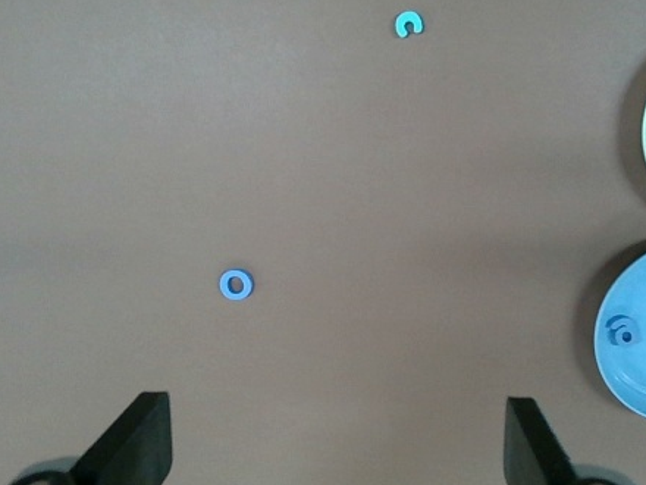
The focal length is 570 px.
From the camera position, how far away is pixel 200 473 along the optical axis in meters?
0.662

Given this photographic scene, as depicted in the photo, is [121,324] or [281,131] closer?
[281,131]

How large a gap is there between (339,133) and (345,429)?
319 mm

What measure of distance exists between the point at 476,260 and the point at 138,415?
1.536ft

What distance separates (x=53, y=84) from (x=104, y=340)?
0.881ft

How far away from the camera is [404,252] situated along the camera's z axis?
0.575 metres

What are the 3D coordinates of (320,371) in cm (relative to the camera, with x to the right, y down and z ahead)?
(-0.1, 13.6, 61.6)

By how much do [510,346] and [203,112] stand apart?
392 mm

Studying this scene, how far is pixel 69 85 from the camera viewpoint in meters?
0.574

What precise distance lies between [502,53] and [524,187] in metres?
0.131

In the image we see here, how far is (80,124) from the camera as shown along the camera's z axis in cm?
58.2

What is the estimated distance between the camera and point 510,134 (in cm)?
53.5

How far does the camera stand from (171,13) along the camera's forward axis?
545mm

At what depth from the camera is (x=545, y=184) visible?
0.542 meters

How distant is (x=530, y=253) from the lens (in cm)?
56.0

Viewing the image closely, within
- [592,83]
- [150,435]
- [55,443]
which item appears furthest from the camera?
[55,443]

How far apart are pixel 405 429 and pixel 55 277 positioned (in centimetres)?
40.6

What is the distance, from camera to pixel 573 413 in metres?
0.596

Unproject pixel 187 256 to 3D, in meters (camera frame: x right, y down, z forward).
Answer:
(-0.139, 0.013, 0.602)

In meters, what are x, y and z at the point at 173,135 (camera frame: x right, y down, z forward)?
(-0.147, -0.106, 0.574)

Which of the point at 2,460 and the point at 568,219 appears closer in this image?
the point at 568,219

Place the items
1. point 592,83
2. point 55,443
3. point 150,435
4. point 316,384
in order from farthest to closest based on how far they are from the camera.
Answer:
1. point 55,443
2. point 316,384
3. point 592,83
4. point 150,435

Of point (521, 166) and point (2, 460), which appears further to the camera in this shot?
point (2, 460)
